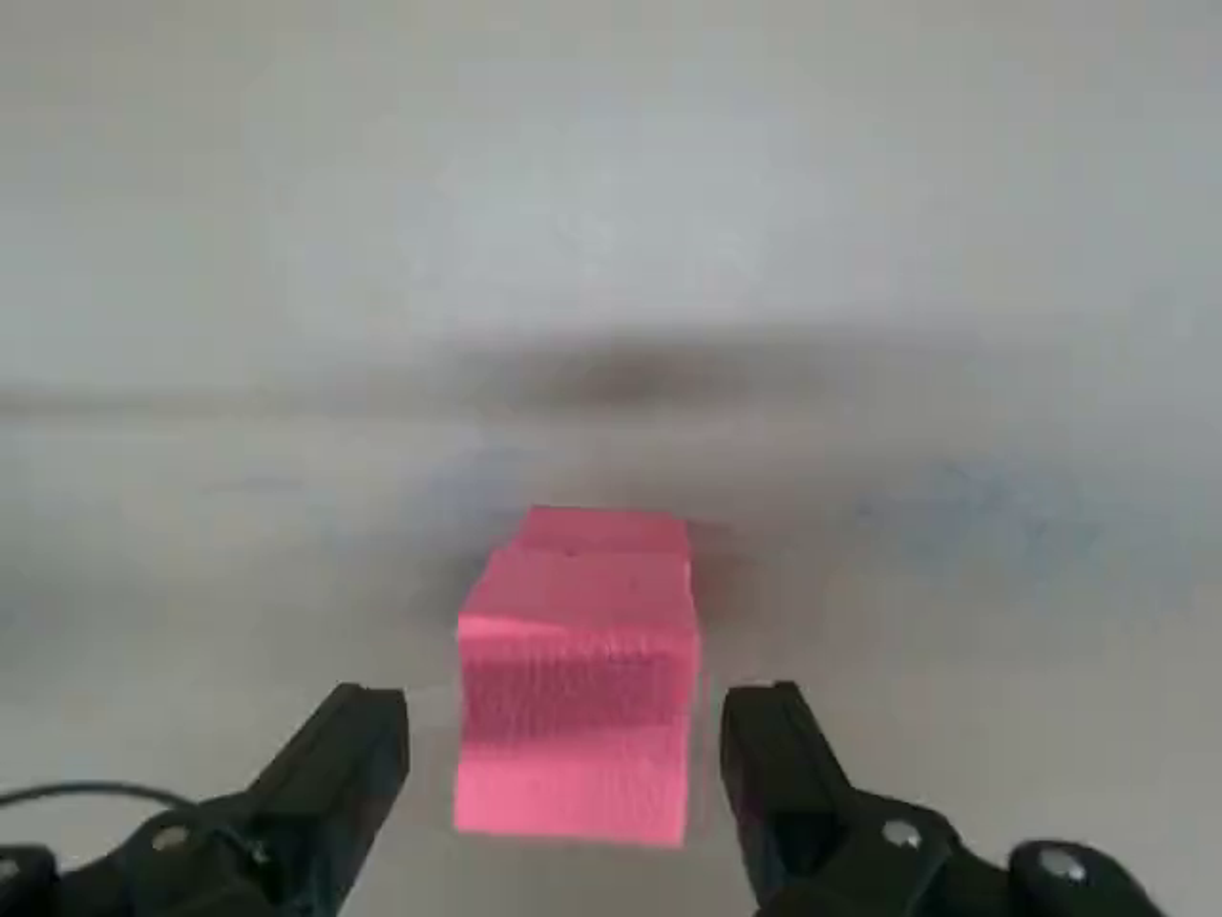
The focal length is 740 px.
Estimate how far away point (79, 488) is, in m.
0.306
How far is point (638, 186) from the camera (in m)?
0.275
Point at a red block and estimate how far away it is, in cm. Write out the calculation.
Location: (575, 669)
Edge pixels: (461, 667), (697, 683)
Apparent span = sqrt((697 - 461)^2 + (683 - 667)^2) = 237 px
True span ≈ 5.9 cm
Distance from the camera = focal length * true span / apparent span = 740 * 5.9 / 237 = 18.4 cm
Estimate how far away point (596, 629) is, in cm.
18.2
